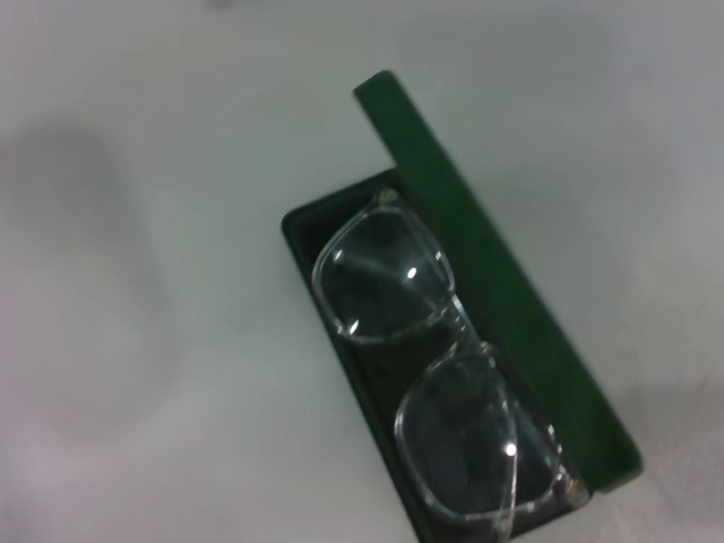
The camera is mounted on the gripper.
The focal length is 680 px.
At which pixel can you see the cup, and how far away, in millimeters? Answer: The camera can't see the cup from here.
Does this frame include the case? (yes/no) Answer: yes
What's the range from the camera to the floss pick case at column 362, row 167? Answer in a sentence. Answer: I can't answer that: there isn't a floss pick case in the photo.
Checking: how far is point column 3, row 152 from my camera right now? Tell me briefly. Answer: Close to 361 mm.
